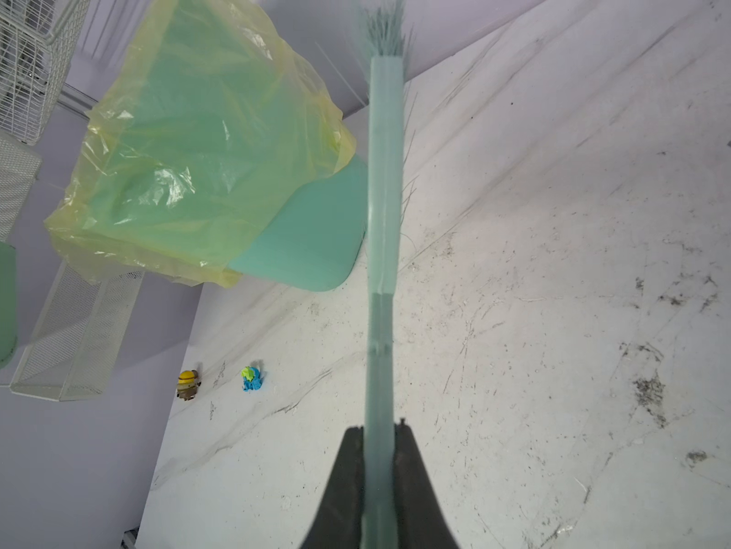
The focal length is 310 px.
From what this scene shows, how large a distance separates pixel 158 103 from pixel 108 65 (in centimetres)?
50.4

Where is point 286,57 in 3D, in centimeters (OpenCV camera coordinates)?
(-7.2, -18.7, 28.0)

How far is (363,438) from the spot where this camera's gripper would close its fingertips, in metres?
0.013

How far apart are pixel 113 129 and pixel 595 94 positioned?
0.381 m

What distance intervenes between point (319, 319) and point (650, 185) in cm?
36.5

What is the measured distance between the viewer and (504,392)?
25.3 cm

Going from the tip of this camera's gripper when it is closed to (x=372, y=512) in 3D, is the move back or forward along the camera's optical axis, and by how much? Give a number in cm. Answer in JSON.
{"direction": "back", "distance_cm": 2.1}

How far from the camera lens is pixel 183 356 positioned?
28.44 inches

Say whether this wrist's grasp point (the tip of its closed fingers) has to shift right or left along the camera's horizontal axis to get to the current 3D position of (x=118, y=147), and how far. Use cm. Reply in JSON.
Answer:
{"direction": "left", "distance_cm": 16.4}

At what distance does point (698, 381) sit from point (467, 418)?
15.2 centimetres

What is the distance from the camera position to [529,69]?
12.48 inches

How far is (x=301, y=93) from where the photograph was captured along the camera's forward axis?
0.290 metres

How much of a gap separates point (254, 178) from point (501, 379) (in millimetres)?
259

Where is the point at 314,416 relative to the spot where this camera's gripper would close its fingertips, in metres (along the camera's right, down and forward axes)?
(-0.064, 0.114, 0.288)

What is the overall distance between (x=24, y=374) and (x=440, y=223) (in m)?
0.689

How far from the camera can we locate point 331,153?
321 millimetres

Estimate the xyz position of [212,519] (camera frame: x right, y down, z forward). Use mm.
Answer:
(-217, 326, 456)

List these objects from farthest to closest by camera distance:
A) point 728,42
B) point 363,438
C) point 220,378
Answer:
1. point 220,378
2. point 728,42
3. point 363,438

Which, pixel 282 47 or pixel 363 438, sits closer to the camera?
pixel 363 438

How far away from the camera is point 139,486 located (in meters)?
0.652

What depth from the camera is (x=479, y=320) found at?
282 mm

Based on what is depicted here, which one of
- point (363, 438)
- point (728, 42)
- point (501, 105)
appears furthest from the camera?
point (501, 105)

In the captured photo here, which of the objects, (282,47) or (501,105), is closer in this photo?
(282,47)

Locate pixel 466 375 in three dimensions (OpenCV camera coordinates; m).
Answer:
(0.092, 0.084, 0.277)

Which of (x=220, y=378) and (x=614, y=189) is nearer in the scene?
(x=614, y=189)

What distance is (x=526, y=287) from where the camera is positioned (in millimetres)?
263

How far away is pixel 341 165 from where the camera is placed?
32.9 centimetres
